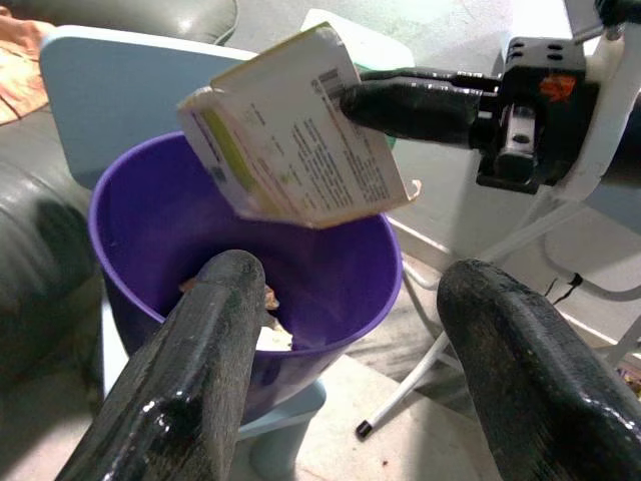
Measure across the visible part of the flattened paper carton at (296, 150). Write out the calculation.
True size ≈ 11.6 cm
Edges: (249, 60), (335, 225)
Size in pixels = √((335 - 249)² + (225 - 60)²) = 186 px
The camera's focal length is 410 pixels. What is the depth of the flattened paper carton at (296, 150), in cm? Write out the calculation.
Depth = focal length × true size / size in pixels = 410 × 11.6 / 186 = 25.6 cm
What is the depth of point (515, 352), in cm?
6.6
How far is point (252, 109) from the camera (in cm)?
23.7
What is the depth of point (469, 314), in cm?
8.5
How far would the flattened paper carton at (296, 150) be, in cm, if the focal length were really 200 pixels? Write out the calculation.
Depth = focal length × true size / size in pixels = 200 × 11.6 / 186 = 12.5 cm
